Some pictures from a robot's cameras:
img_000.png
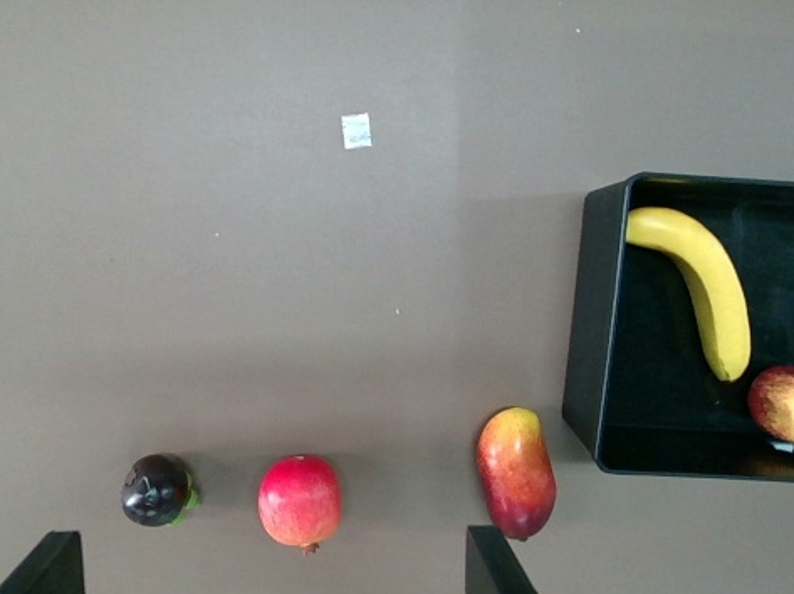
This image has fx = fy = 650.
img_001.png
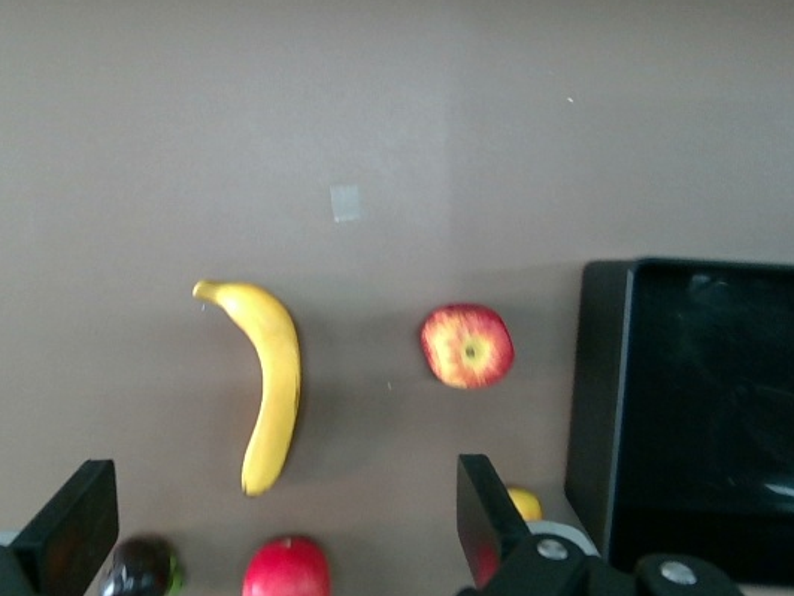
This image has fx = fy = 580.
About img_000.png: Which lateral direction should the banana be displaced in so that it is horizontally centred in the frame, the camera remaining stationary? left
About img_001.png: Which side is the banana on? left
